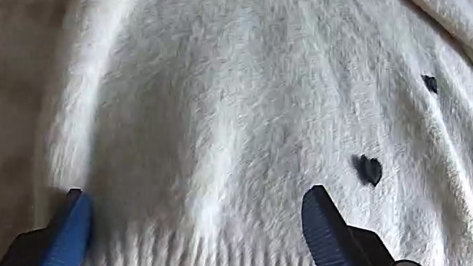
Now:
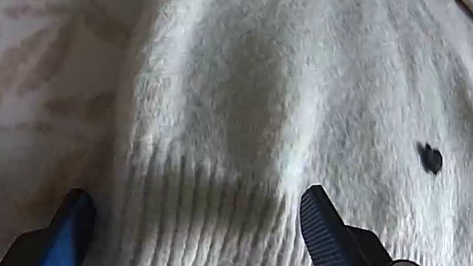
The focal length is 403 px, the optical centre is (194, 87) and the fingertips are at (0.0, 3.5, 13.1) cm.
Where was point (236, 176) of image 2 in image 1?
[150, 227]
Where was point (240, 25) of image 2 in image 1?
[147, 70]
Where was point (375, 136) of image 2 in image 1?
[302, 160]
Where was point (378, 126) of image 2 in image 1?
[305, 149]
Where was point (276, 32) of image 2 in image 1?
[185, 70]
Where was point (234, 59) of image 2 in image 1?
[141, 109]
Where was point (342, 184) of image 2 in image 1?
[265, 215]
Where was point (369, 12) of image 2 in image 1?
[294, 27]
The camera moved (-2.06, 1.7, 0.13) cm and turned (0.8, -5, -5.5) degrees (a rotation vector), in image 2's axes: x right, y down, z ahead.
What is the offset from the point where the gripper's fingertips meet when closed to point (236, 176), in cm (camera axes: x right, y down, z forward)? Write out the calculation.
Match in image 1: (150, 227)
Lens distortion: small
Corrected for the turn = (150, 227) rotated by (-0.8, 5, 5.5) degrees = (172, 229)
Shift in x = 172 − 236 = -64 px
Pixels from centre = 172 − 194 = -22 px
Depth = (focal length × move right − pixels from centre × move ahead) ÷ shift = (403 × (-2.06) − (-22) × 0.13) ÷ (-64) = (-830.18 − (-2.86)) ÷ (-64) = -827.32 ÷ (-64) = 12.9 cm
Right of the camera = (x − centre x) × depth ÷ focal length = (236 − 194) × 12.9 ÷ 403 = 1.3 cm
Down from the camera = (y − centre y) × depth ÷ focal length = (176 − 87) × 12.9 ÷ 403 = 2.8 cm
Offset = (right, down, depth) − fingertips = (1.3, 2.8, 12.9) − (0.0, 3.5, 13.1) = (1.3, -0.7, -0.2) cm
If I closed now, would that point be between the fingertips? yes
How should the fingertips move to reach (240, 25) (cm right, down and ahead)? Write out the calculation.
Match in image 1: (147, 70)
Lens distortion: small
Corrected for the turn = (147, 70) rotated by (-0.8, 5, 5.5) degrees = (184, 73)
Shift in x = 184 − 240 = -56 px
Pixels from centre = 184 − 194 = -10 px
Depth = (focal length × move right − pixels from centre × move ahead) ÷ shift = (403 × (-2.06) − (-10) × 0.13) ÷ (-56) = (-830.18 − (-1.3)) ÷ (-56) = -828.88 ÷ (-56) = 14.8 cm
Right of the camera = (x − centre x) × depth ÷ focal length = (240 − 194) × 14.8 ÷ 403 = 1.7 cm
Down from the camera = (y − centre y) × depth ÷ focal length = (25 − 87) × 14.8 ÷ 403 = -2.3 cm
Offset = (right, down, depth) − fingertips = (1.7, -2.3, 14.8) − (0.0, 3.5, 13.1) = (1.7, -5.8, 1.7) cm
If I closed now, would that point be between the fingertips? no
